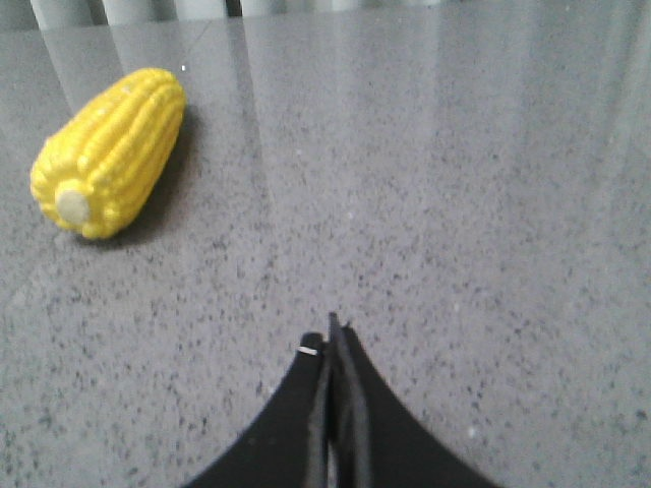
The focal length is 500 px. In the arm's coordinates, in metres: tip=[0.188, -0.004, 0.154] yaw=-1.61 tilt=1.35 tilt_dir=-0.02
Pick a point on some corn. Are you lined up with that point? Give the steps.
Corn: at (96, 172)
Spot straight below the gripper: (351, 483)
Offset right in the picture ≈ -0.104 m
Offset up in the picture ≈ 0.118 m
Picture right, in the arm's axes = (cos(yaw), sin(yaw)) = (cos(-1.61), sin(-1.61)) = (-0.039, -0.999)
Picture up, in the arm's axes = (-sin(yaw), cos(yaw)) = (0.999, -0.039)
Move = offset right × picture right + offset up × picture up = -0.104 × (-0.039, -0.999) + 0.118 × (0.999, -0.039) = (0.122, 0.099) m
Target = tip + move = (0.188, -0.004) + (0.122, 0.099) = (0.310, 0.095) m
Length of the move = √(0.122² + 0.099²) = 0.157 m
Lined up (within 0.02 m)? 0.157 ≥ 0.02, so no
